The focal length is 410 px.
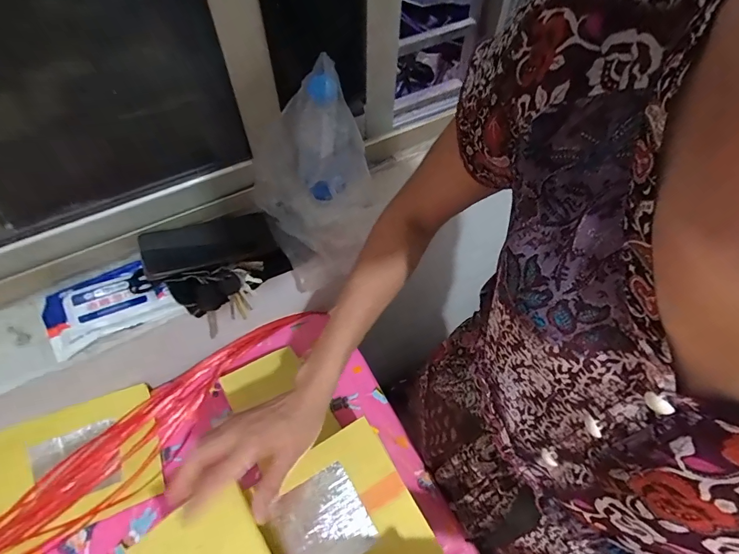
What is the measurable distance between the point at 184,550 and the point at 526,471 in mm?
294

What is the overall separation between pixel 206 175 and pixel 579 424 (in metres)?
0.506

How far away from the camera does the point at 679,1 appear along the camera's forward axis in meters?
0.180

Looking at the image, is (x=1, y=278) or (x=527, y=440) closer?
(x=527, y=440)

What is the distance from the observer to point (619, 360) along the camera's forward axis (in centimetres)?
22.0

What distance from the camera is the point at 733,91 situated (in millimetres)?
152

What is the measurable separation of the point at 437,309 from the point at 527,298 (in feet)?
2.616

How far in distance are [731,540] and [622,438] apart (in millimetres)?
56

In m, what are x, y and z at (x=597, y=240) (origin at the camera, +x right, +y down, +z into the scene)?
(0.120, -0.019, 0.214)

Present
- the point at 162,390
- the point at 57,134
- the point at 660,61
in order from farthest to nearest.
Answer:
the point at 57,134
the point at 162,390
the point at 660,61

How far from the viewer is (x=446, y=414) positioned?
0.462 m

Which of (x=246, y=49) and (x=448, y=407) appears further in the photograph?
(x=448, y=407)

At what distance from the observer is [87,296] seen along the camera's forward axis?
1.719 feet

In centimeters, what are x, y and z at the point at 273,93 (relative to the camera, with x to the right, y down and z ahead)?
(-12.6, -24.1, 53.3)

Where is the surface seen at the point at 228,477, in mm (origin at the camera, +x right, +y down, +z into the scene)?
(-129, 183, 372)

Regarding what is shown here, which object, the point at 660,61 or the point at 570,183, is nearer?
the point at 660,61

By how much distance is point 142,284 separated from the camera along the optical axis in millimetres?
539

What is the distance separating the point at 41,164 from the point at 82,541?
671mm

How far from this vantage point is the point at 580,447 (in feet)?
0.831

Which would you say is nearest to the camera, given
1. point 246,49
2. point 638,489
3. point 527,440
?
point 638,489

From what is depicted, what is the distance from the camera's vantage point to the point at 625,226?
7.86 inches

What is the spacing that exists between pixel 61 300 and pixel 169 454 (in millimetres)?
254

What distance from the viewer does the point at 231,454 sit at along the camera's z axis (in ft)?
1.249
